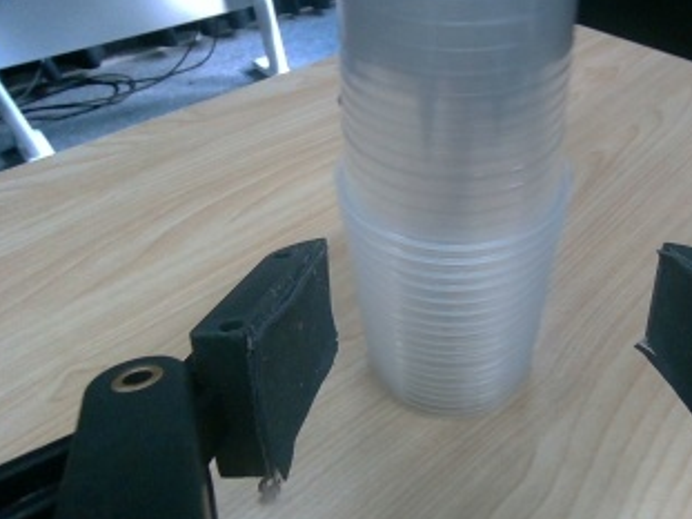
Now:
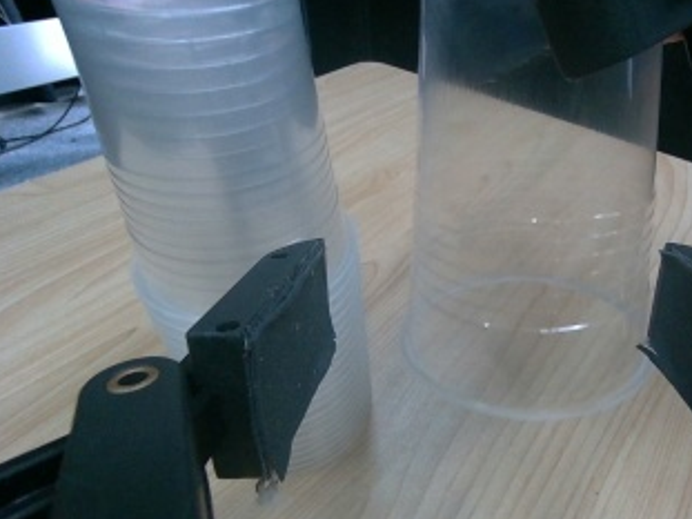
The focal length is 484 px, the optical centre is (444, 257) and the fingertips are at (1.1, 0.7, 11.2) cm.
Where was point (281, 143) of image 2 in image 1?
[525, 71]
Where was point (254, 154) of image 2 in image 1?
[492, 77]
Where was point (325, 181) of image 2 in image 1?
[554, 114]
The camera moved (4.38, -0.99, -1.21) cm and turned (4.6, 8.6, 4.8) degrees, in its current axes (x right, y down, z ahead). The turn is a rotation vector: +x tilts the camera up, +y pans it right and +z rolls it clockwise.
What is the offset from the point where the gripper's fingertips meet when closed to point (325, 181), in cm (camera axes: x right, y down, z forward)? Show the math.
Same point in image 1: (554, 114)
Lens distortion: small
With the camera's turn undone = (554, 114) rotated by (-4.6, -8.6, -4.8) degrees = (468, 153)
Parallax in x = 468 − 325 = 143 px
Pixels from centre = 468 − 444 = 24 px
Depth = (focal length × move right − pixels from centre × move ahead) ÷ parallax = (484 × 4.38 − 24 × (-1.21)) ÷ 143 = (2119.92 − (-29.04)) ÷ 143 = 2148.96 ÷ 143 = 15.0 cm
Right of the camera = (x − centre x) × depth ÷ focal length = (325 − 444) × 15.0 ÷ 484 = -3.7 cm
Down from the camera = (y − centre y) × depth ÷ focal length = (181 − 257) × 15.0 ÷ 484 = -2.4 cm
Offset = (right, down, depth) − fingertips = (-3.7, -2.4, 15.0) − (1.1, 0.7, 11.2) = (-4.8, -3.1, 3.8) cm
Between the fingers? no
